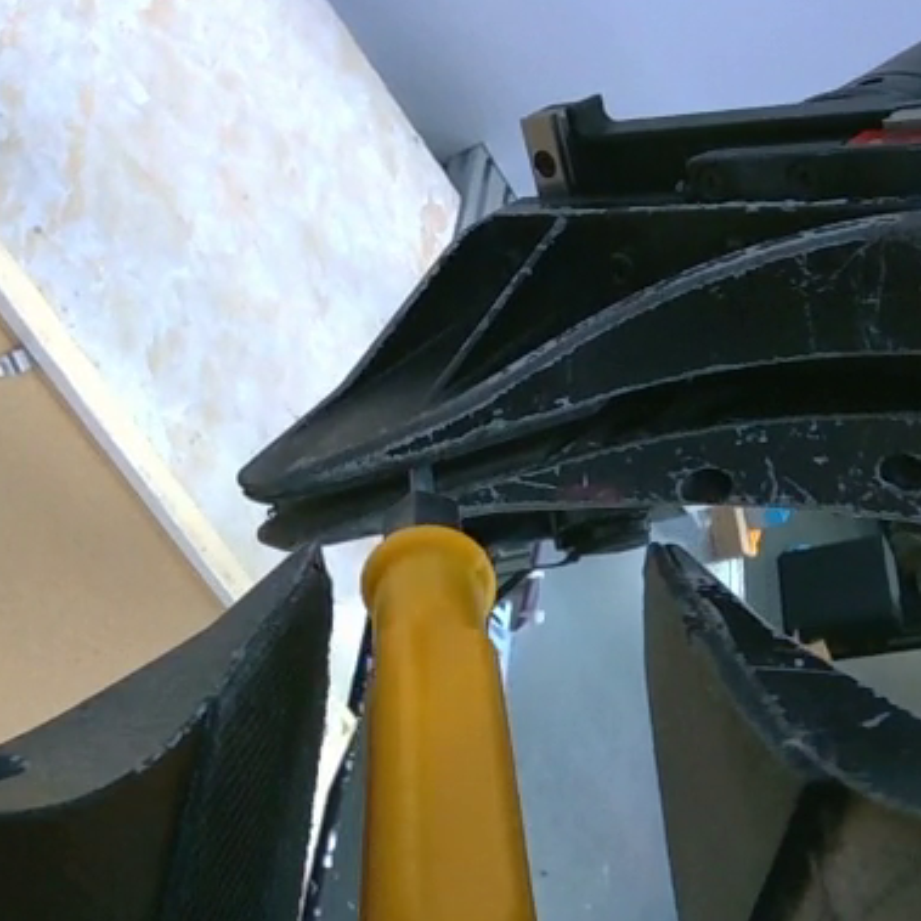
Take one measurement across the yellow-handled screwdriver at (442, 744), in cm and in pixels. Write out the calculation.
Actual size ~ 1.5 cm
Endpoints: (368, 744), (509, 744)
Size in the image = 509 - 368 = 141 px
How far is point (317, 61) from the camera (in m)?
0.633
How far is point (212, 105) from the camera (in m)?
0.535
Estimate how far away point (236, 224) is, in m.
0.529
